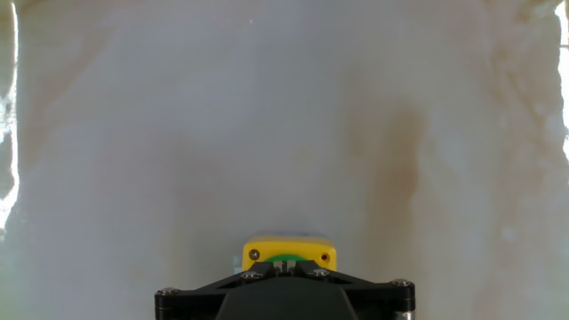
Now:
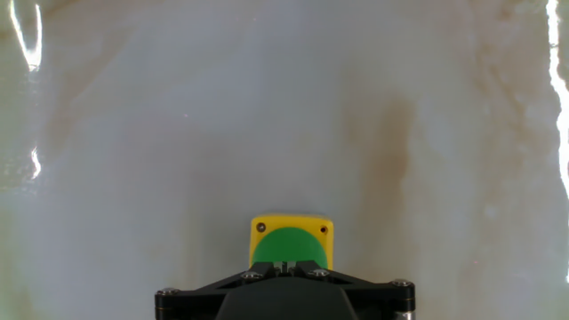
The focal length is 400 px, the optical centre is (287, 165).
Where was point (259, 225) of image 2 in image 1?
[252, 252]
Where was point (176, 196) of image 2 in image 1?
[164, 212]
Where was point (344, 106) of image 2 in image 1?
[348, 114]
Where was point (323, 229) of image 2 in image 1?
[324, 257]
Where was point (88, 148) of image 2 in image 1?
[68, 159]
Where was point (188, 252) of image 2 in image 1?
[176, 272]
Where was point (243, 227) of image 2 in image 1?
[236, 245]
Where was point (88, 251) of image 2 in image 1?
[67, 271]
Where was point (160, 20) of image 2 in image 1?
[147, 18]
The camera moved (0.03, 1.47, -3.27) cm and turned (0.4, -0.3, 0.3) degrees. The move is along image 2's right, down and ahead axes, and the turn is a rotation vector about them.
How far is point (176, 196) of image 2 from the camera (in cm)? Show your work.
Match in image 1: (164, 212)
Lens distortion: small
With the camera's turn undone = (164, 212) rotated by (-0.4, 0.3, -0.3) degrees = (166, 215)
Parallax in y = 215 - 196 = 19 px
Pixels from centre = 215 - 165 = 50 px
Depth = (focal length * move down - pixels from centre * move ahead) / parallax = (400 * 1.47 - 50 * (-3.27)) / 19 = (588 - (-163.5)) / 19 = 751.5 / 19 = 39.6 cm
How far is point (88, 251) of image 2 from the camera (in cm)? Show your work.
Match in image 1: (67, 271)
Lens distortion: small
With the camera's turn undone = (67, 271) rotated by (-0.4, 0.3, -0.3) degrees = (70, 275)
Parallax in y = 275 - 251 = 24 px
Pixels from centre = 275 - 165 = 110 px
Depth = (focal length * move down - pixels from centre * move ahead) / parallax = (400 * 1.47 - 110 * (-3.27)) / 24 = (588 - (-359.7)) / 24 = 947.7 / 24 = 39.5 cm
